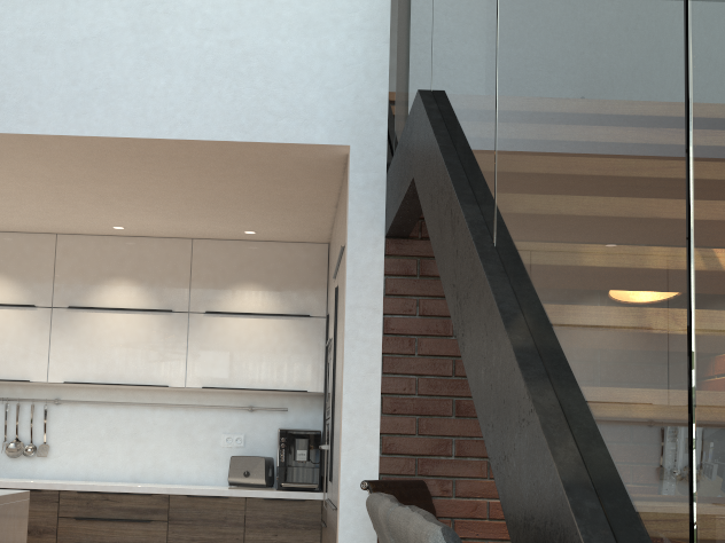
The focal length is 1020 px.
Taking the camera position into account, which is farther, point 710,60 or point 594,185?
point 594,185

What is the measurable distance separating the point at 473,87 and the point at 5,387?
15.8 ft

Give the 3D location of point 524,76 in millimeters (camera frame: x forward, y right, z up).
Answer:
(1992, 307, 371)

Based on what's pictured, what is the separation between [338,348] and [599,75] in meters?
3.28

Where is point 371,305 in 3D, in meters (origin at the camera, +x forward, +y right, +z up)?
(4.29, 0.03, -0.14)

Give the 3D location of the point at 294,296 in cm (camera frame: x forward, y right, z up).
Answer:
(637, -43, -15)

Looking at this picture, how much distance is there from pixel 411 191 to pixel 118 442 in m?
3.61

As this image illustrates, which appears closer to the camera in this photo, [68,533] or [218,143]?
[218,143]

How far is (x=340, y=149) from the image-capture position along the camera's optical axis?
176 inches

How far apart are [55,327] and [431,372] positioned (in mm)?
2955

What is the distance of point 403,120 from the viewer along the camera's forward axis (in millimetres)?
4215

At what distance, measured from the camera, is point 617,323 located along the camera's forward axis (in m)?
1.36

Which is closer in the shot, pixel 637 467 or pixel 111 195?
pixel 637 467

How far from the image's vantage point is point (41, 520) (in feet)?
18.9

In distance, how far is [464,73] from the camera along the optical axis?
107 inches

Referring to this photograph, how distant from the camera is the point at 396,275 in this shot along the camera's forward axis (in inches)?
170

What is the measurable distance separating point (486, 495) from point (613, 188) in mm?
2964

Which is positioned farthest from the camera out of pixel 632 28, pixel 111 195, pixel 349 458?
pixel 111 195

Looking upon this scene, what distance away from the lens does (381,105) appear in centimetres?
444

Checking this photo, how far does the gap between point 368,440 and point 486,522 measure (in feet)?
1.92

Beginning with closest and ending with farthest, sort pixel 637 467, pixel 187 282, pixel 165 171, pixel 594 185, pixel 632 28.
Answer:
pixel 637 467 < pixel 632 28 < pixel 594 185 < pixel 165 171 < pixel 187 282

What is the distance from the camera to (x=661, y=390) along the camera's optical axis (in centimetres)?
119

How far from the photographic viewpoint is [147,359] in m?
6.23
